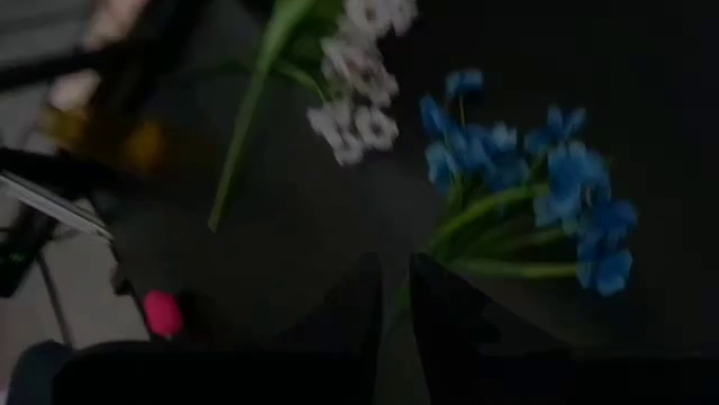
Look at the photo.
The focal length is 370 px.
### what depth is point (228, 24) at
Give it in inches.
16.2 in

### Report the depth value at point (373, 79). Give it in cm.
32.0 cm

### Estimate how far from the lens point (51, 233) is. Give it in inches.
22.2 in

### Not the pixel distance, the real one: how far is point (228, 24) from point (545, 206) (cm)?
38.3 cm

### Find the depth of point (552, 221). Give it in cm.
24.8 cm

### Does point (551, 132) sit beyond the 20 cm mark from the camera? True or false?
true

